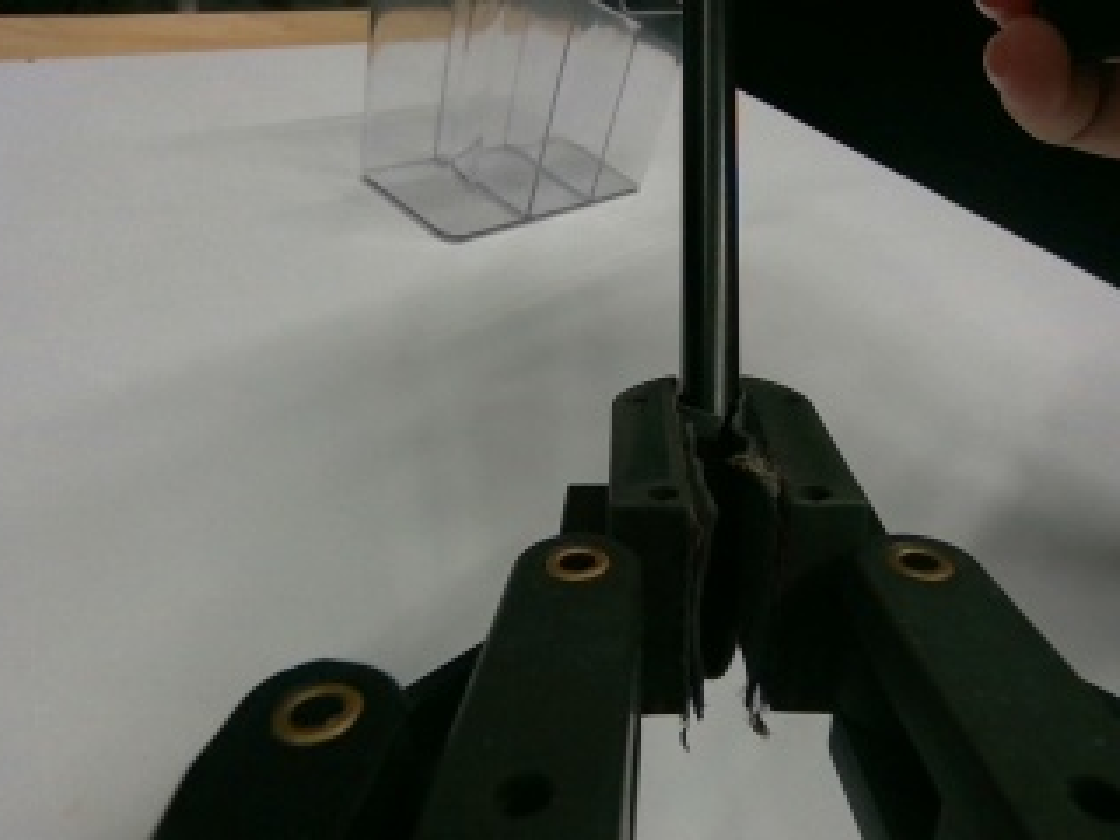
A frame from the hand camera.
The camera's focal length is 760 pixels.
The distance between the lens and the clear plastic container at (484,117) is 280 mm.
